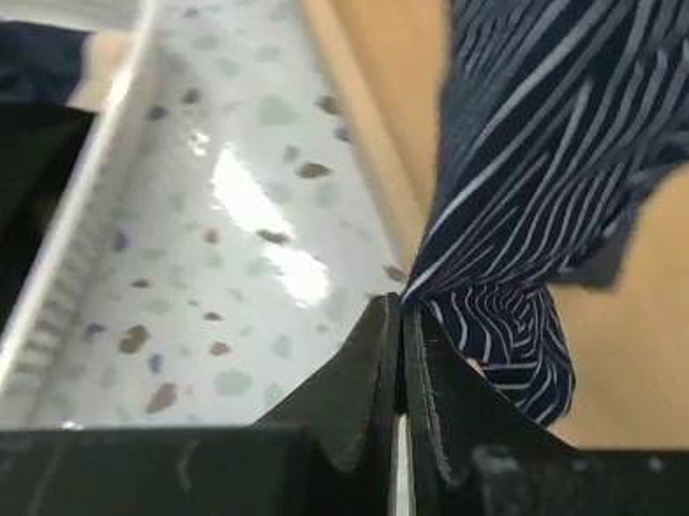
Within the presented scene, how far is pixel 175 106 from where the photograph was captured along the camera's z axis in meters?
0.481

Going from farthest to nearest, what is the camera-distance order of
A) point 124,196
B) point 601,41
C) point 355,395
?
point 124,196 > point 601,41 > point 355,395

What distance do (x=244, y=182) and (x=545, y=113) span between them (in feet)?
1.127

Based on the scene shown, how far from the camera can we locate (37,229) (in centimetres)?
36.7

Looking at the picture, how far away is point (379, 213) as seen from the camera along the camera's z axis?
0.443 m

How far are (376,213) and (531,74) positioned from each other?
317 millimetres

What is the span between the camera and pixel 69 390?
1.369ft

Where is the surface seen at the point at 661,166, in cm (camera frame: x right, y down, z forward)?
(7.5, -2.2, 15.8)

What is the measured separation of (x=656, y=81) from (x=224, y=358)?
12.82 inches

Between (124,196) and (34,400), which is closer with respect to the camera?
(34,400)

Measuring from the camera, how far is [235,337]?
1.387ft

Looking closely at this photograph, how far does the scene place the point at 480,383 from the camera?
0.096 metres

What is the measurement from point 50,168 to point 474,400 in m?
0.325

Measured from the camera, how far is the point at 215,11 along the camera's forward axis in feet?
1.668

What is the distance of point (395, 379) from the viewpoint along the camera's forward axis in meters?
0.102

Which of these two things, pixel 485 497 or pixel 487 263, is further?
pixel 487 263

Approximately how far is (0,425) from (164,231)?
0.147m

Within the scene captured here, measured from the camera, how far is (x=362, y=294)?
427 mm

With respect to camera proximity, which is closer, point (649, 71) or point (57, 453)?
point (57, 453)

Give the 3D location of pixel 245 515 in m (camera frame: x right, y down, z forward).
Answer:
(-0.004, 0.012, 0.033)

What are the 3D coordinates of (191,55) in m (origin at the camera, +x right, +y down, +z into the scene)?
(-0.108, -0.144, 0.495)

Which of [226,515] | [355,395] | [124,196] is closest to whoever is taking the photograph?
[226,515]

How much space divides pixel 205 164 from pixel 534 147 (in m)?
0.356
